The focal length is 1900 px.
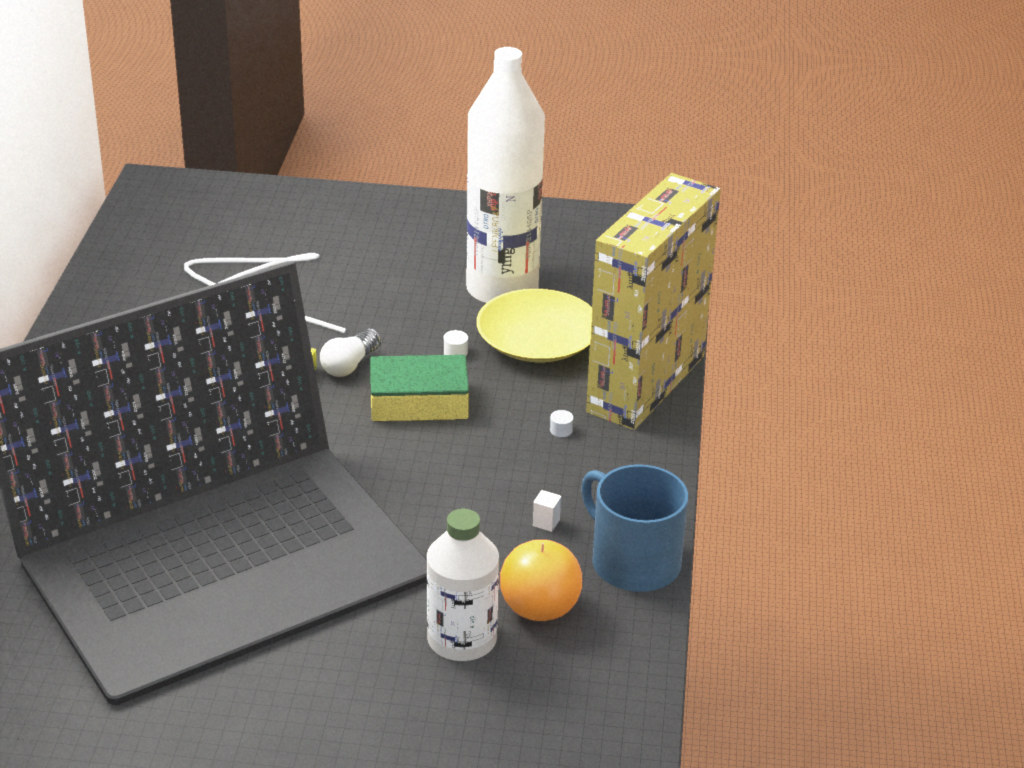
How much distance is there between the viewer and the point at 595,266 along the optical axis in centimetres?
200.3

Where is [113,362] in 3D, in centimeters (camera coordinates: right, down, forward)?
(-39.4, -2.1, 188.0)

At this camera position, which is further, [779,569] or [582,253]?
[779,569]

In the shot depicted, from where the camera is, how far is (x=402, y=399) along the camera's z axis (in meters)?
2.077

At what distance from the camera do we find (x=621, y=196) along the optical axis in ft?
13.819

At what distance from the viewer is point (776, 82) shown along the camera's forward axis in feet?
15.348

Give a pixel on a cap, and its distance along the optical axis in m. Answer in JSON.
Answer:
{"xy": [561, 423], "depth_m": 2.068}

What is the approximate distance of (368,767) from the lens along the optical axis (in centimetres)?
168.4

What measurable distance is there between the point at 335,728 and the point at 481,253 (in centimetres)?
71.9

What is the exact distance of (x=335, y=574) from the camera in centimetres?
187.2

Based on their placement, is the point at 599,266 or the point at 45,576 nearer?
the point at 45,576

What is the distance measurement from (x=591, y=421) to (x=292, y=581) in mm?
416

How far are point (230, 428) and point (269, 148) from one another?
7.396 feet

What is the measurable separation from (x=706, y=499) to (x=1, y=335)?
1491 mm

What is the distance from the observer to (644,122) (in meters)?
4.494

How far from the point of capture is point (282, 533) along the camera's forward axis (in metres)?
1.918

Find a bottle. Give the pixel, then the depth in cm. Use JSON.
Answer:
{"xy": [462, 590], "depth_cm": 174.3}

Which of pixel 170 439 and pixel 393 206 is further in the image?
pixel 393 206

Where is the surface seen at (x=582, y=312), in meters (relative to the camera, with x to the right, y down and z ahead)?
(0.083, -0.084, 2.242)
